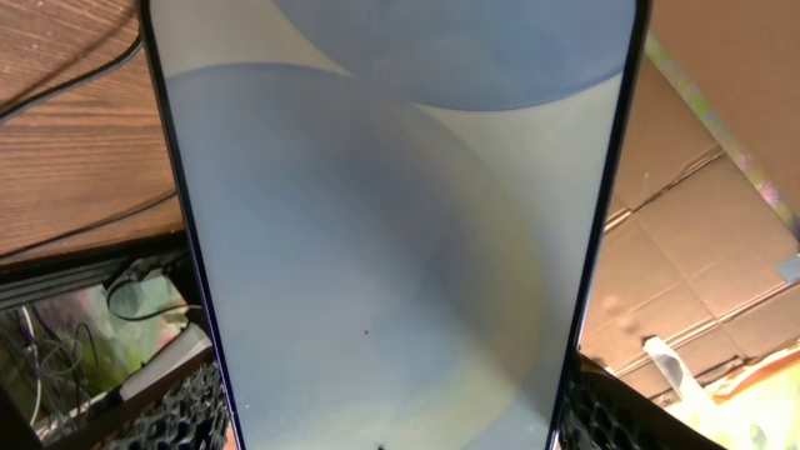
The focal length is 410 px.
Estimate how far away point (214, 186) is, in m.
0.07
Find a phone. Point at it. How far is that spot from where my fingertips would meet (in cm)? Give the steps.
Where the fingertips would meet: pixel (397, 369), depth ≈ 9.5 cm
Phone: pixel (393, 129), depth ≈ 6.4 cm
Forward = object depth - fingertip depth = 6.4 - 9.5 = -3.1 cm
Right of the fingertips ≈ 0.0 cm
Down from the fingertips ≈ -4.9 cm
Total distance = sqrt(forward^2 + right^2 + down^2) = sqrt((-3.1)^2 + 0.0^2 + (-4.9)^2) = 5.8 cm
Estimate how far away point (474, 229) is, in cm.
7.0
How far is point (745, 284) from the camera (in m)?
0.84
